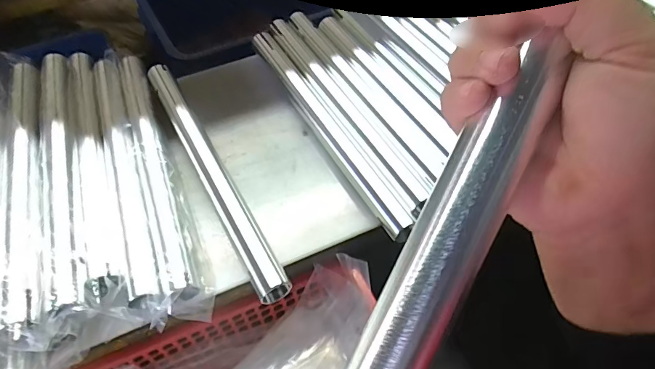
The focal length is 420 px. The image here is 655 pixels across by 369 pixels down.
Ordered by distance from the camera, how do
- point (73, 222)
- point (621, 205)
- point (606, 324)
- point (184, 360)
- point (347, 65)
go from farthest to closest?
point (347, 65) > point (184, 360) > point (73, 222) > point (606, 324) > point (621, 205)

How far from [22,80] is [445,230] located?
1.702ft

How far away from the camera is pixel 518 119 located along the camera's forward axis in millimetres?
161

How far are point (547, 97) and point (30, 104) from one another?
0.503 meters

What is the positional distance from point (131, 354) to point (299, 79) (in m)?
0.330

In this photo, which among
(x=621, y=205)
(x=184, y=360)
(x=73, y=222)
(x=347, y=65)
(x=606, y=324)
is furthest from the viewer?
(x=347, y=65)

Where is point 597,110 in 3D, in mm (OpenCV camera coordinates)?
(93, -25, 143)

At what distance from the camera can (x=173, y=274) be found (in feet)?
1.161

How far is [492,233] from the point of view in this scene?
16.0 cm

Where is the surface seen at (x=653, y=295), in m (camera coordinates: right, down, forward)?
(0.121, 0.041, 0.154)

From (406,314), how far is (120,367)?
328 millimetres

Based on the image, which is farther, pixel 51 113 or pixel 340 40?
pixel 340 40

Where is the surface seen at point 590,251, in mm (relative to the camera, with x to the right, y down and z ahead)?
(101, 26, 159)

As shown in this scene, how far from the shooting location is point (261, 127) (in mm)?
478

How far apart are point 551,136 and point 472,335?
364 mm

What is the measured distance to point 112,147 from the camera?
43.7 cm

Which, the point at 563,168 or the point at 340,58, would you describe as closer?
the point at 563,168

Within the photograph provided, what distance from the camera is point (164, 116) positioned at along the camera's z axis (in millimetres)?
468

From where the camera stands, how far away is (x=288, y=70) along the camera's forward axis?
492 mm

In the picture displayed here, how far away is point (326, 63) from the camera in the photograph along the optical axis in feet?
1.638

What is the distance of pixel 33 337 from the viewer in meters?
0.302

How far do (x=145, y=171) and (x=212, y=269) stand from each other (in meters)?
0.126

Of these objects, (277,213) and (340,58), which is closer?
(277,213)
